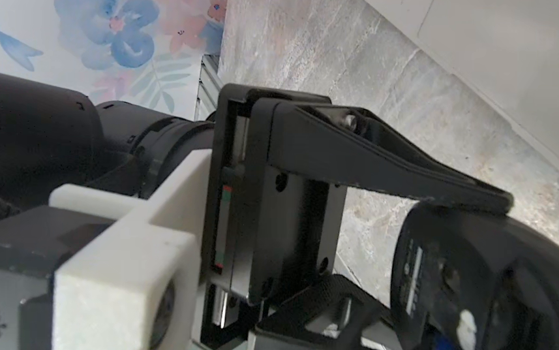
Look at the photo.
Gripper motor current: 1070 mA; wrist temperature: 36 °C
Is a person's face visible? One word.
No
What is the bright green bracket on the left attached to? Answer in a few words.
The bracket is white, not green; it's beside black mechanical parts.
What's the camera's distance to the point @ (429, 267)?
13.3 centimeters
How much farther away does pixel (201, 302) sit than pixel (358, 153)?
3.4 centimeters
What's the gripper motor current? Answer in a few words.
1070 mA
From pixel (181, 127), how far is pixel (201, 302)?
7.3 centimeters
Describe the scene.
Black mechanical parts, along with a white bracket, fill much of the view. Behind them is a grey, marbled surface, with a floral pattern in blue and pink at the top left. A plain pale grey area is at the top right.
